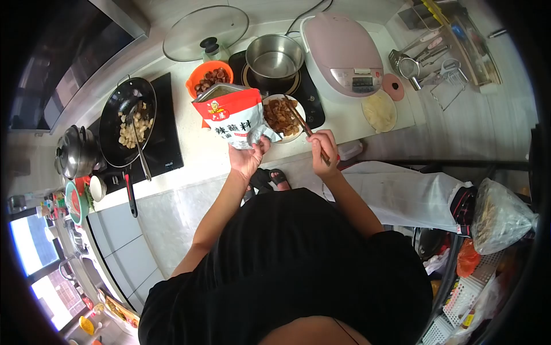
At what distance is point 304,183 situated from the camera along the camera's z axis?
1.470 metres

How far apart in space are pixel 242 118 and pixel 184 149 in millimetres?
424

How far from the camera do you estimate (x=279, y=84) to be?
0.637 metres

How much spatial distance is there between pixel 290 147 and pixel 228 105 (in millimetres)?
375

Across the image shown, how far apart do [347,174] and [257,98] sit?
1.914ft

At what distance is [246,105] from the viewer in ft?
1.088

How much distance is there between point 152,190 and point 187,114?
15.19 inches

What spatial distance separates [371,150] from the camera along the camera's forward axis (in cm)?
123.2

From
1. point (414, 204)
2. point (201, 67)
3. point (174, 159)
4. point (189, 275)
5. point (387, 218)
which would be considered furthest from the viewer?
point (174, 159)

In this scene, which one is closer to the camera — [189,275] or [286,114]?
[189,275]

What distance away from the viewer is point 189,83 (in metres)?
0.559

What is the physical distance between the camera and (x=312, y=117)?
62.8cm

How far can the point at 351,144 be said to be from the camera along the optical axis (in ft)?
4.000

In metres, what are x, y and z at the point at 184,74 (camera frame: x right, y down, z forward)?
(-0.399, -0.423, 0.628)

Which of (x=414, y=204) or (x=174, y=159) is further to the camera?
(x=174, y=159)

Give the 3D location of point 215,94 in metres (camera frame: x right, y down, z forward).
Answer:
(-0.137, -0.176, 0.370)

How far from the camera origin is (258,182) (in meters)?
1.426

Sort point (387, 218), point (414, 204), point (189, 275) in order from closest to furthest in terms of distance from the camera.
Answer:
point (189, 275)
point (414, 204)
point (387, 218)

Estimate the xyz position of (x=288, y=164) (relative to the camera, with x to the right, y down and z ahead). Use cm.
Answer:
(11.2, -4.3, 144.1)

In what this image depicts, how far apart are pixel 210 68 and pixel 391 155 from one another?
1134mm

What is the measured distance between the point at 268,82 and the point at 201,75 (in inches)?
10.64

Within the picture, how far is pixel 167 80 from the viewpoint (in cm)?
63.0

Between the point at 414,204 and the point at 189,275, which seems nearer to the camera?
the point at 189,275
